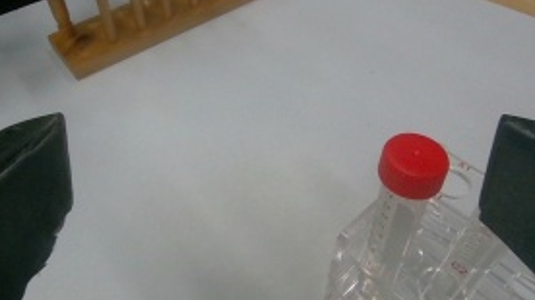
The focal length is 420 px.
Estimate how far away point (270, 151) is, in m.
0.303
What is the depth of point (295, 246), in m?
0.250
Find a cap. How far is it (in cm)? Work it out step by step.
Pixel: (413, 163)
Edges: (403, 196), (423, 136)
Size in the image = sqrt((423 - 403)**2 + (196 - 136)**2) = 63 px
Real size ~ 2.1 cm
Distance = focal length * real size / size in the image = 420 * 2.1 / 63 = 14.0 cm
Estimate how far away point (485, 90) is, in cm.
33.5
